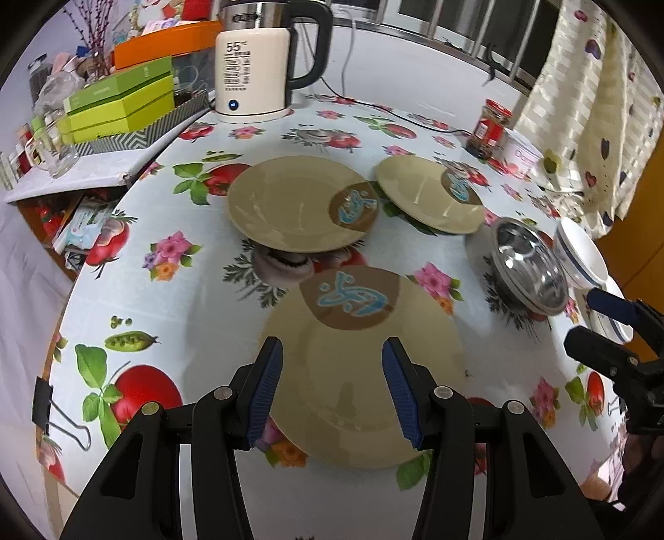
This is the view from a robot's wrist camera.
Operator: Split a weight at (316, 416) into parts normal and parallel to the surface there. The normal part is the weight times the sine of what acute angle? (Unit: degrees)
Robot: around 70 degrees
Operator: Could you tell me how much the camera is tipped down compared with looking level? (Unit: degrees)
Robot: around 53 degrees
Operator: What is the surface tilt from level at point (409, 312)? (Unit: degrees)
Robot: around 17 degrees
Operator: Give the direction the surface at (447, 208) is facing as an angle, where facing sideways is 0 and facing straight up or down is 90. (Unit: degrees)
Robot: around 85 degrees
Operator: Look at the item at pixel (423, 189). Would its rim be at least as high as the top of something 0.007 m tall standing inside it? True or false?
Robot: true
